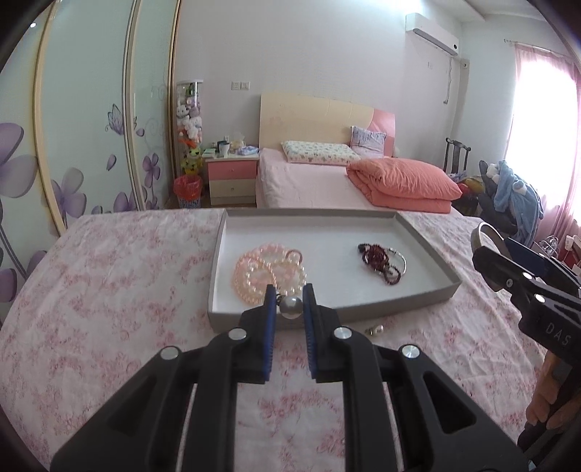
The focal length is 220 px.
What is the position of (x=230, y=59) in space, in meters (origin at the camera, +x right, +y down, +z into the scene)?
(-0.565, -1.690, 1.573)

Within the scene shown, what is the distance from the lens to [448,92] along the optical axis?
6.447ft

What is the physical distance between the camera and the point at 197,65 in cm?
153.2

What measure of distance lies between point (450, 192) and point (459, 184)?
1015 mm

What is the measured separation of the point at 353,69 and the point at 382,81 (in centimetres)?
38.6

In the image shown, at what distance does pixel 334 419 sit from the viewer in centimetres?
14.2

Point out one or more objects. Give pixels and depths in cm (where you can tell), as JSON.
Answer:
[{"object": "floral bedspread", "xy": [109, 291], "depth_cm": 22.3}, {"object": "thin silver bangle", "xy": [401, 260]}, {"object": "single pearl earring", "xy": [291, 307], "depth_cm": 11.6}, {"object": "dark red bead bracelet", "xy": [378, 258]}, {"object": "grey tray", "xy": [429, 294], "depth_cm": 23.3}]

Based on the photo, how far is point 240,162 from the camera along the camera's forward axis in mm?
1839

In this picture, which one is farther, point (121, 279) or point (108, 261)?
point (108, 261)

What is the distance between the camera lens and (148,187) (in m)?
1.467

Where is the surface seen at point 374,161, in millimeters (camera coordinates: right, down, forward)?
(560, -497, 1341)

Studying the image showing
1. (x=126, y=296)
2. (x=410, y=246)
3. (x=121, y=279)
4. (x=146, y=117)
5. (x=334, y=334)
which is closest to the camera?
(x=334, y=334)

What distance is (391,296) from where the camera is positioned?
0.884 ft

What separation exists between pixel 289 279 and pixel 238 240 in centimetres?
11.8

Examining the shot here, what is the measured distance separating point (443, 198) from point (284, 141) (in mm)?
1530

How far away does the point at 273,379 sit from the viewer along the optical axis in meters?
0.174

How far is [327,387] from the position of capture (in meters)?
0.169

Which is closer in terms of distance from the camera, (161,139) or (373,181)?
(373,181)
